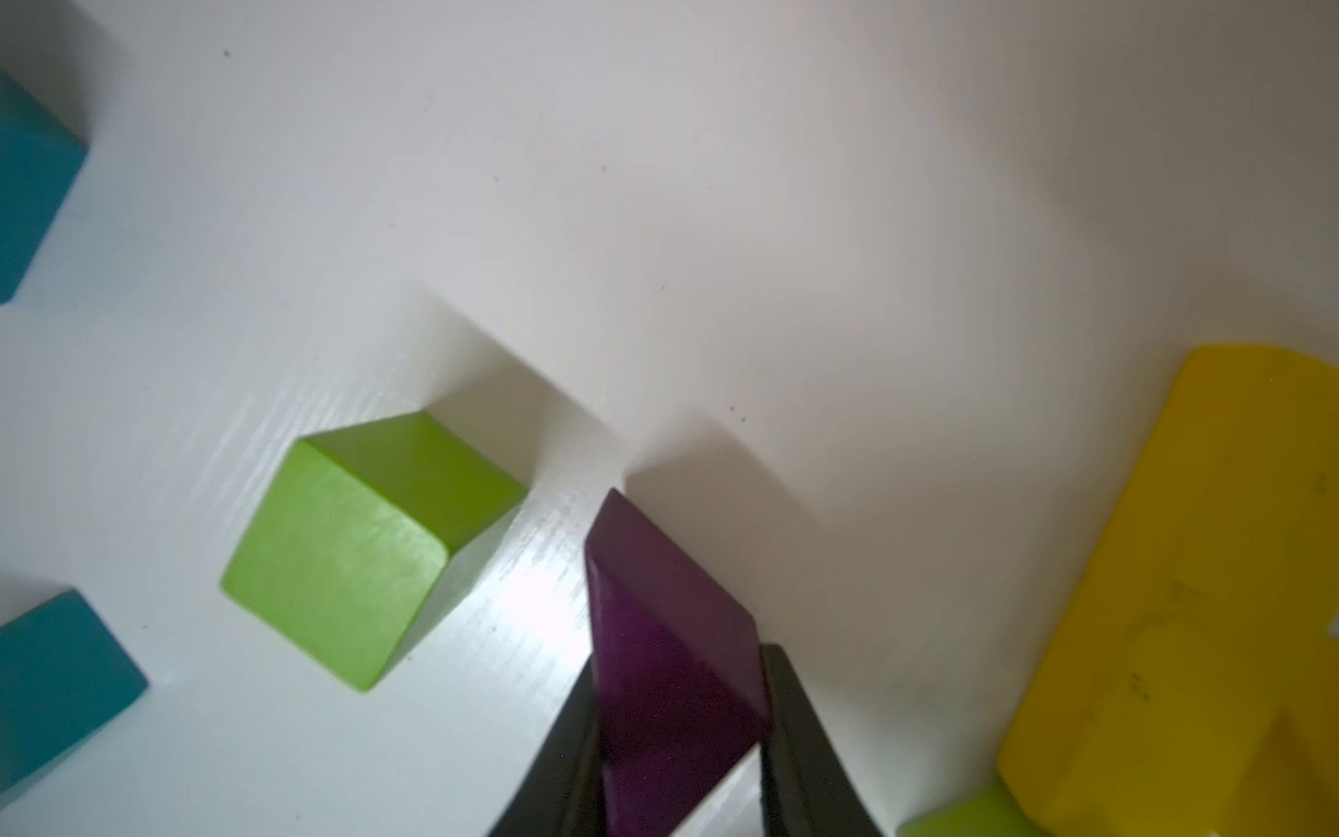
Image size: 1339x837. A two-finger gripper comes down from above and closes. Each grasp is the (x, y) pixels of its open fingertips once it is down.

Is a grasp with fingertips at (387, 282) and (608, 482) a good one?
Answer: No

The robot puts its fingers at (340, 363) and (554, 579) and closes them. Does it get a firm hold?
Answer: Yes

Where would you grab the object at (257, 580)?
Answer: [[298, 432], [525, 601]]

